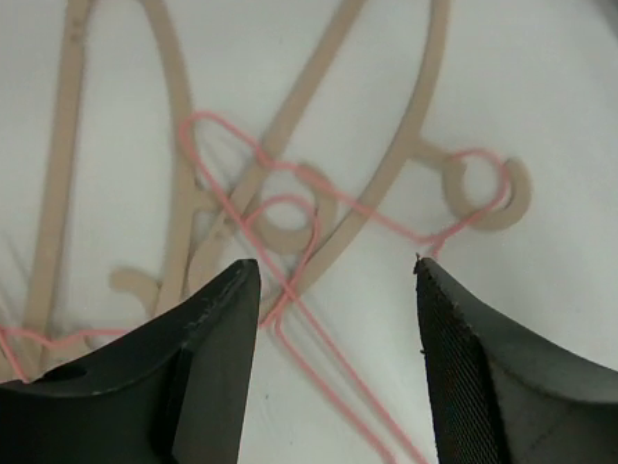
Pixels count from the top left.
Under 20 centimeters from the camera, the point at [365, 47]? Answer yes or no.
No.

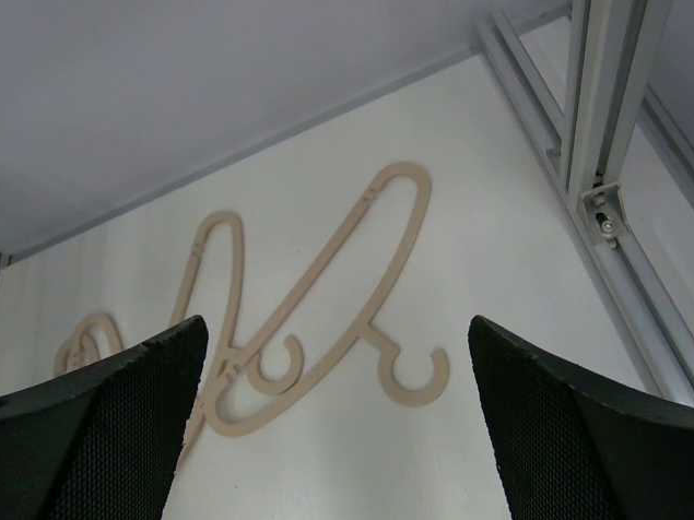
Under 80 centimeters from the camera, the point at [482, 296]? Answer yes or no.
Yes.

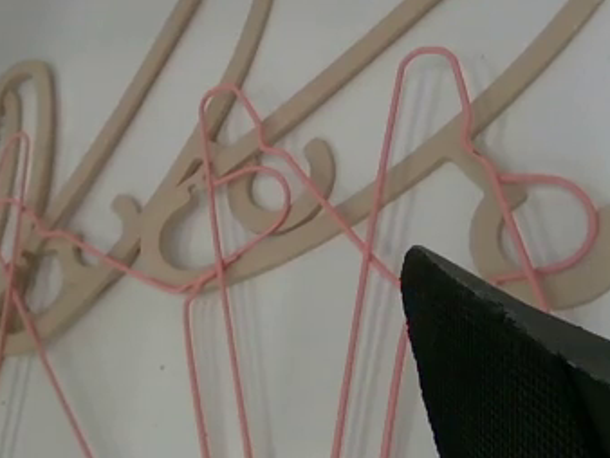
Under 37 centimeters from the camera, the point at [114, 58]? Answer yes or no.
No.

